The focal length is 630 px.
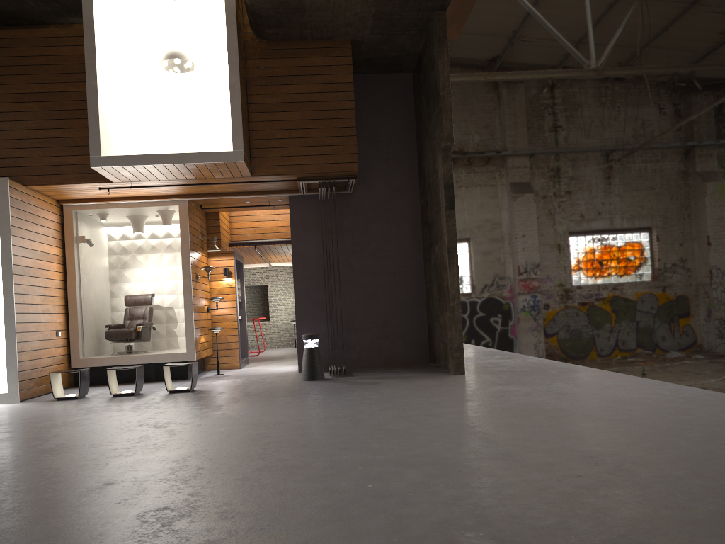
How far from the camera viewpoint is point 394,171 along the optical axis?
35.6 feet

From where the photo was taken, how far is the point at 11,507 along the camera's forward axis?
3430 millimetres

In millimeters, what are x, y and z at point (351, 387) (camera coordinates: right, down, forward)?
(-141, 1085, 8059)

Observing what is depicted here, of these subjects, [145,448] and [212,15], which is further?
[212,15]

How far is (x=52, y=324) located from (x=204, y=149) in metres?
3.62

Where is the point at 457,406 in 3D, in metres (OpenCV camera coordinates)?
(0.91, 0.99, 6.01)

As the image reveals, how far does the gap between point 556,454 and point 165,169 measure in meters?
6.68

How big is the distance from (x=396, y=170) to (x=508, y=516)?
8.69 metres

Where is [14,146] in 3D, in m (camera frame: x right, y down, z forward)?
(-5.03, -2.26, 9.07)

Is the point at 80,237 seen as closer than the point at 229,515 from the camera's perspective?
No

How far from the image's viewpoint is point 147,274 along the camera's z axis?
39.5ft

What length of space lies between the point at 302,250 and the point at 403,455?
7006 millimetres

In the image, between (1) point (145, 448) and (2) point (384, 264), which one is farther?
(2) point (384, 264)

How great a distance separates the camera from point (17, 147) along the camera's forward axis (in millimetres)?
9076

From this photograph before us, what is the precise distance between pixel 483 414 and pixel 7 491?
11.9 ft

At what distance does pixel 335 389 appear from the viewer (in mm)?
8012

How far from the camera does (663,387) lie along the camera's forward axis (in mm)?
6534

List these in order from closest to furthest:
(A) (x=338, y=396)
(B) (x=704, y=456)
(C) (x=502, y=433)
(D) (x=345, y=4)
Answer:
1. (B) (x=704, y=456)
2. (C) (x=502, y=433)
3. (A) (x=338, y=396)
4. (D) (x=345, y=4)

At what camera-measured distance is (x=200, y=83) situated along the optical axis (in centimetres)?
1005

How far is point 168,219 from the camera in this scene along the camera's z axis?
10.9 meters

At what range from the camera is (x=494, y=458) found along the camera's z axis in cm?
390

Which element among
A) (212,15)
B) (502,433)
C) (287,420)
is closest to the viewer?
(502,433)

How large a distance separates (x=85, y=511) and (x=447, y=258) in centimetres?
646
